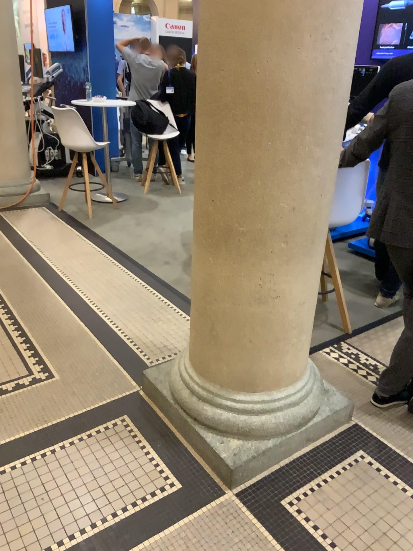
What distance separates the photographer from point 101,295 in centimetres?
322

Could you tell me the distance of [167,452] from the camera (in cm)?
193

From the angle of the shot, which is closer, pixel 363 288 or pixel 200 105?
pixel 200 105

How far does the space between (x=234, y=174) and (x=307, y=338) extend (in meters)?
0.78

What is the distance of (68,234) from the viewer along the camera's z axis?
437 cm

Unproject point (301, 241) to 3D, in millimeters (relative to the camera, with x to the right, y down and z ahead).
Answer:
(337, -118, 1653)

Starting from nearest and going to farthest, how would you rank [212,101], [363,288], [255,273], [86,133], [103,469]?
[212,101] → [255,273] → [103,469] → [363,288] → [86,133]

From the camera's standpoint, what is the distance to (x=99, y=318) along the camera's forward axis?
2.90 metres

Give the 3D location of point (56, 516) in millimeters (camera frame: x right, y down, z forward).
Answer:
(-539, 864, 1640)

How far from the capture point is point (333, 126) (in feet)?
4.98

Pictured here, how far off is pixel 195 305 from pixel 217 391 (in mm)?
375

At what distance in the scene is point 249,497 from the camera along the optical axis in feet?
5.68

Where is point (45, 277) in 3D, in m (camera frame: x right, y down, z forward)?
(-1.22, 0.03, 3.45)

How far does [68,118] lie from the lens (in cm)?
454

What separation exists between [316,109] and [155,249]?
274 cm

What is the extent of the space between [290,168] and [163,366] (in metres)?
1.20

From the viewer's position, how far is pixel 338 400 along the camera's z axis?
6.96 feet

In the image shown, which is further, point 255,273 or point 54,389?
point 54,389

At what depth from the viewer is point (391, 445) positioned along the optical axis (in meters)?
2.01

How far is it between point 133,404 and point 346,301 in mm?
1792

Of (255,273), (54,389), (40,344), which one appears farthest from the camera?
(40,344)

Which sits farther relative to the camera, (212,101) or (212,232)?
(212,232)

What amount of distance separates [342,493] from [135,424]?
0.91m
